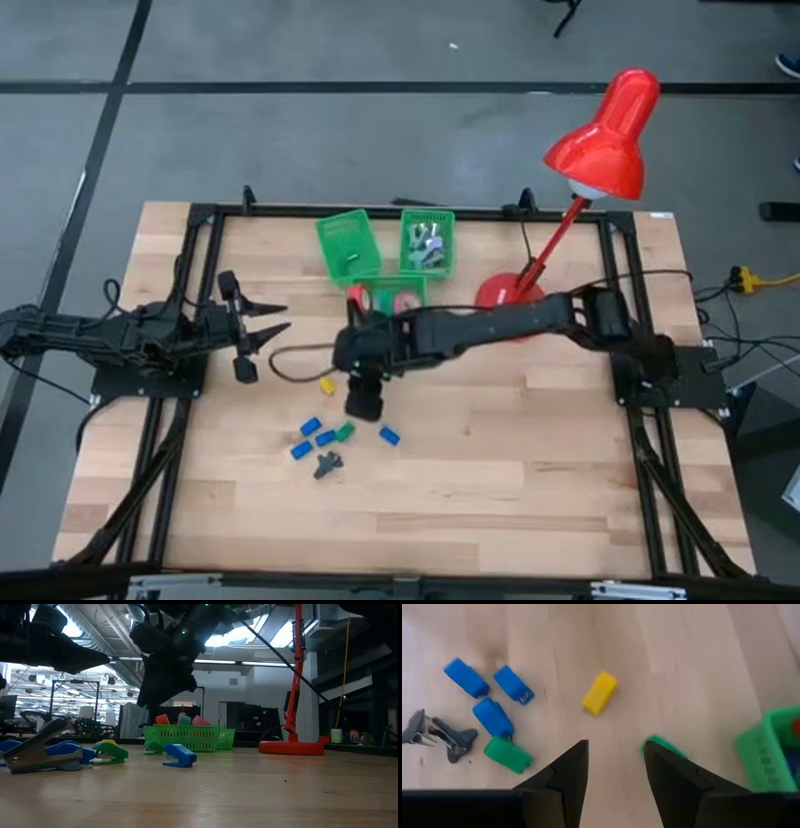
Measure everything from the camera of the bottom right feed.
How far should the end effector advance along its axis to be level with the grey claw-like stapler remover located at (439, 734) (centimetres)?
~7.3 cm
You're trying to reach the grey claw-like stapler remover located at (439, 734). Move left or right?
left
